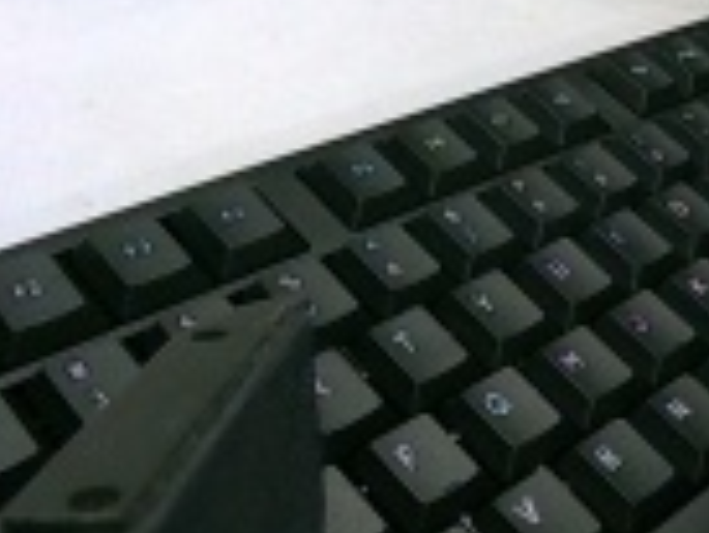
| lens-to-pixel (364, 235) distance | 21 cm. |
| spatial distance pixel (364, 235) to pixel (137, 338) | 5 cm. |
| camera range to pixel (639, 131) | 25 cm. |
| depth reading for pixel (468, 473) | 18 cm. |
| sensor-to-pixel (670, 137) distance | 25 cm. |
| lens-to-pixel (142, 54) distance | 28 cm. |
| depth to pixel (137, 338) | 19 cm. |
